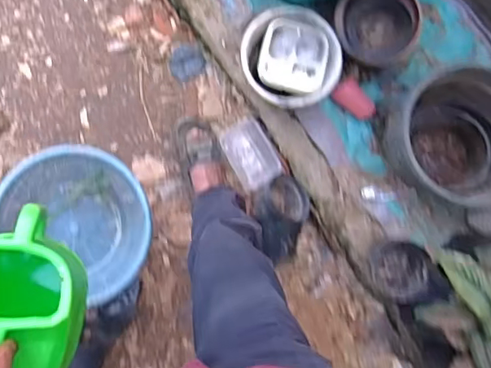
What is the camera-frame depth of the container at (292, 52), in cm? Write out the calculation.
Edges: (292, 19), (293, 95)
Actual size parallel to the image plane ≈ 19.3 cm
Size in the image = sqrt((293 - 292)^2 + (95 - 19)^2) = 76 px
Focal length ≈ 530 px
Depth = focal length * actual size / size in the image = 530 * 19.3 / 76 = 134.6 cm
